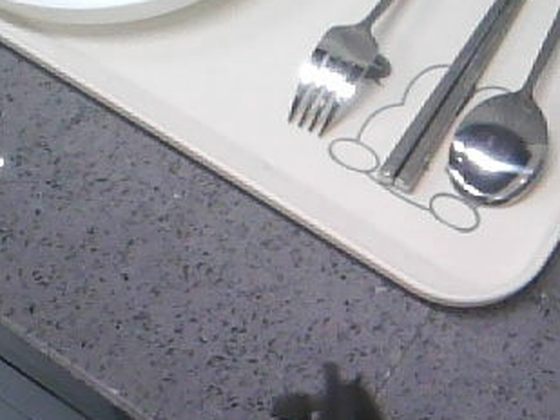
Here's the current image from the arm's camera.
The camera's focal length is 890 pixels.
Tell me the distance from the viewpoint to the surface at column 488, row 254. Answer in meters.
0.333 m
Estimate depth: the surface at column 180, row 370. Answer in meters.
0.315 m
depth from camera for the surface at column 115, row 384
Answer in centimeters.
31.4 cm
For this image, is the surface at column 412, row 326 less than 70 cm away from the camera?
yes
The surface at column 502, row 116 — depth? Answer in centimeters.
35.0 cm
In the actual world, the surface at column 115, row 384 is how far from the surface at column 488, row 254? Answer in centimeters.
14.4 cm
